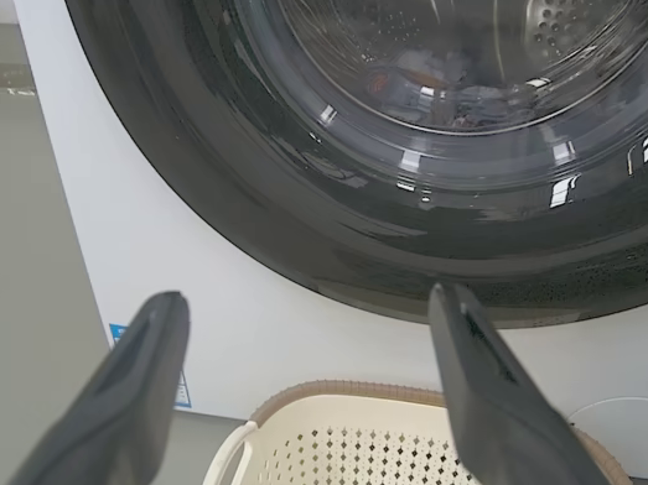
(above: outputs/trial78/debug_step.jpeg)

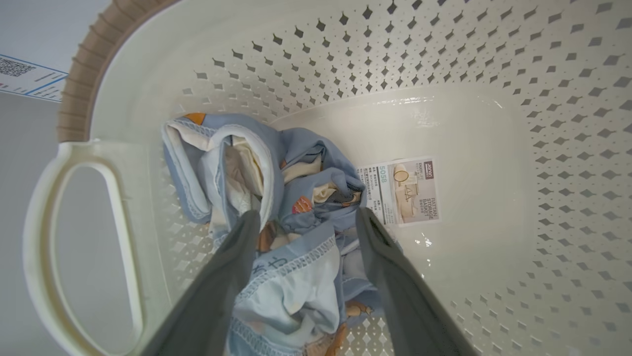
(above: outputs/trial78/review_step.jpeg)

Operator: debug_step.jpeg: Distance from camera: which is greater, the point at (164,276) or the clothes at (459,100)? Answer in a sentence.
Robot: The point at (164,276) is further.
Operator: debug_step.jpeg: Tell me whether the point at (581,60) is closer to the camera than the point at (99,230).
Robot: yes
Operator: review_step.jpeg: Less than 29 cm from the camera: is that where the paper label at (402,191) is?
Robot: yes
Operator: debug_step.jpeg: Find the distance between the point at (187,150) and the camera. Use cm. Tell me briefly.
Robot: 37.2 cm from the camera.
